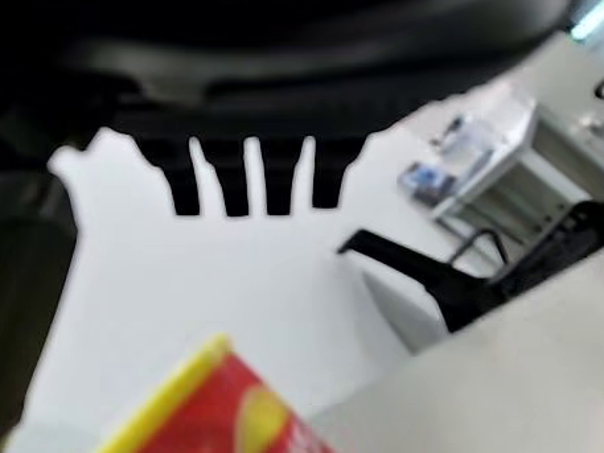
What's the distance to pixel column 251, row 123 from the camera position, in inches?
3 in
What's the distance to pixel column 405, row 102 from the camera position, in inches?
3 in
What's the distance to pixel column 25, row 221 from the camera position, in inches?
2 in
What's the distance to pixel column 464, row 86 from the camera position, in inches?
3 in
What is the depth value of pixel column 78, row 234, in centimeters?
7 cm
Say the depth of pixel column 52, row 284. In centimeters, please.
6 cm
